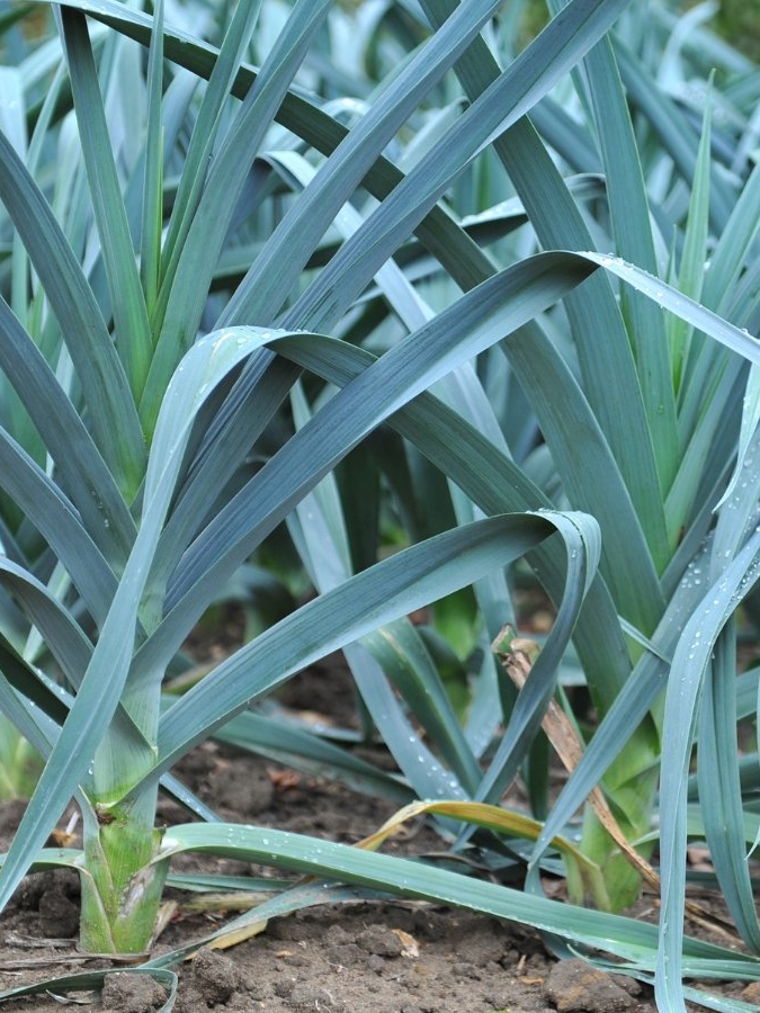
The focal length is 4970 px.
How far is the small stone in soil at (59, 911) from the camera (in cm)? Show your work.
Endpoints: (60, 883), (60, 938)
Real span ~ 3.1 cm
Span in pixels = 938 - 883 = 55 px
Distance from the camera = focal length * real span / span in pixels = 4970 * 3.1 / 55 = 280.1 cm
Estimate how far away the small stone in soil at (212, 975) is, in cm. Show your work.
Endpoints: (209, 950), (209, 1007)
Real span ~ 3.1 cm
Span in pixels = 1007 - 950 = 57 px
Distance from the camera = focal length * real span / span in pixels = 4970 * 3.1 / 57 = 270.3 cm
